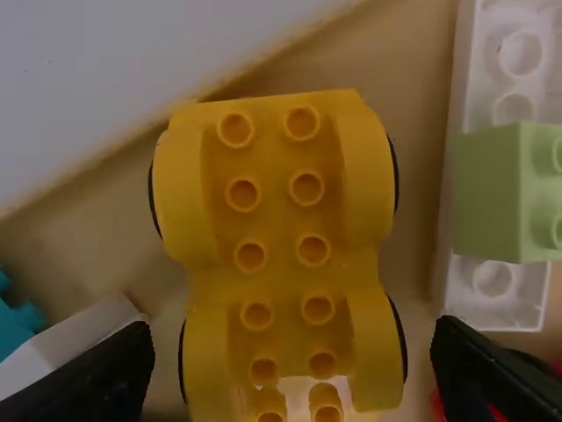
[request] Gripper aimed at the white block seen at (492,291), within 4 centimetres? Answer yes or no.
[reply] no
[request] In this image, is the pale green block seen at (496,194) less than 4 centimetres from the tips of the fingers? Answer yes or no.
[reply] no
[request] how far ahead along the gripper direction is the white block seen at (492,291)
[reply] 0.8 inches
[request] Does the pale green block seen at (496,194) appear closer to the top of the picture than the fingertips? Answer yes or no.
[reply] yes
